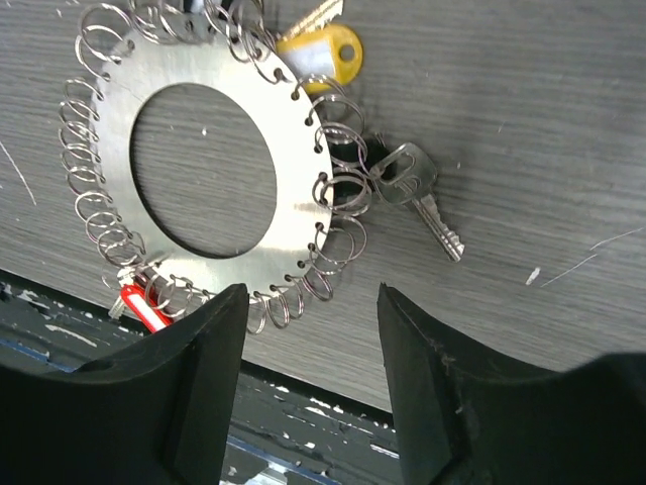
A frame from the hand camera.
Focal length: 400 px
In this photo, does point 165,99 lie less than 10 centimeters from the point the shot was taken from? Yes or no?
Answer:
No.
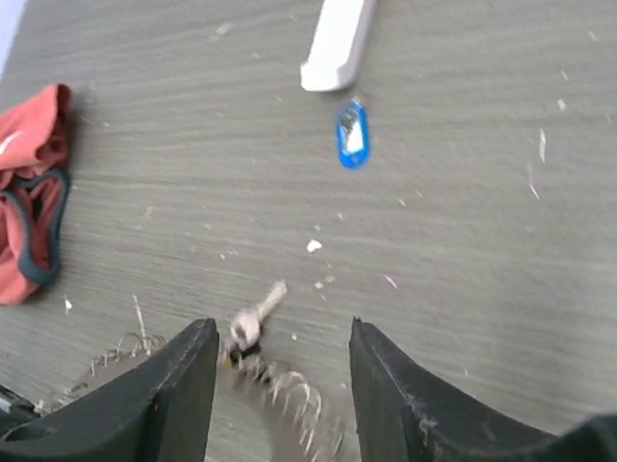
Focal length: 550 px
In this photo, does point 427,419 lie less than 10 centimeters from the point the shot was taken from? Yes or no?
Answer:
Yes.
